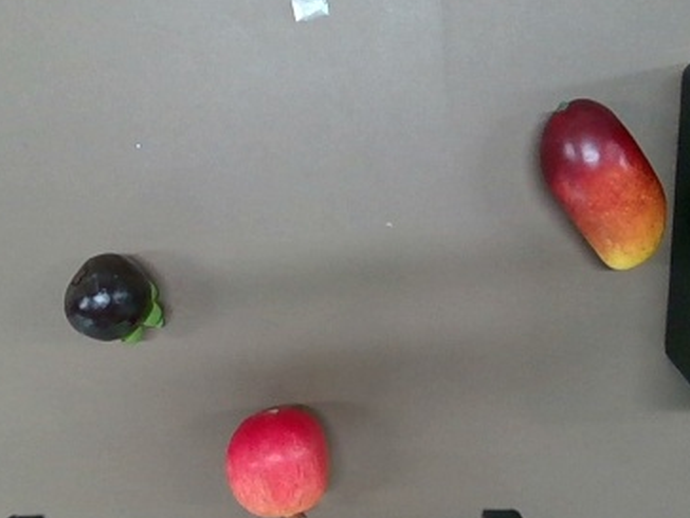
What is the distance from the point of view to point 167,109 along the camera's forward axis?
52.7 cm

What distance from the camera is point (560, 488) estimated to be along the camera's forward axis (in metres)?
0.583

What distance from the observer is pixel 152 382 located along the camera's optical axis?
0.571m

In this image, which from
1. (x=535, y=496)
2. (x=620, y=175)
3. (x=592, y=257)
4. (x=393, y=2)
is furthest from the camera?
(x=535, y=496)

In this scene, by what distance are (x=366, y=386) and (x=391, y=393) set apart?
0.78 inches

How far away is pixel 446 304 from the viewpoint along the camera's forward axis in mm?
553

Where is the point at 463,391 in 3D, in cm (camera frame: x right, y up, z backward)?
(9.0, -10.1, -56.7)

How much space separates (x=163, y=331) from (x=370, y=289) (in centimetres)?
16.2

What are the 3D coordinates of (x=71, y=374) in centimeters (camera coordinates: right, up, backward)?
(-21.6, -9.1, -57.1)

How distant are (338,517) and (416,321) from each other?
0.174m

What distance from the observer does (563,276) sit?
0.548 m

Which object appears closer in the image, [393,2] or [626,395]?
[393,2]

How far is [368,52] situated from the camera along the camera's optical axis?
0.517 metres

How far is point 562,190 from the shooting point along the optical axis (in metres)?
0.497

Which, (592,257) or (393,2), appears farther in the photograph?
(592,257)

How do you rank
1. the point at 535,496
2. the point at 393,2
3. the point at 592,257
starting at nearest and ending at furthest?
the point at 393,2, the point at 592,257, the point at 535,496

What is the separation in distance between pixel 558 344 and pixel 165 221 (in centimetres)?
30.8

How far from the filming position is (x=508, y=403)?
1.866 feet

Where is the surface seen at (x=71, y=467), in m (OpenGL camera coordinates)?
(-0.222, -0.169, -0.587)

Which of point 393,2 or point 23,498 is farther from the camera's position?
point 23,498

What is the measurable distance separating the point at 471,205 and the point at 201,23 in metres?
0.232

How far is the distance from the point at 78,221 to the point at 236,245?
4.75 inches

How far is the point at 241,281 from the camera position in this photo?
1.812 feet
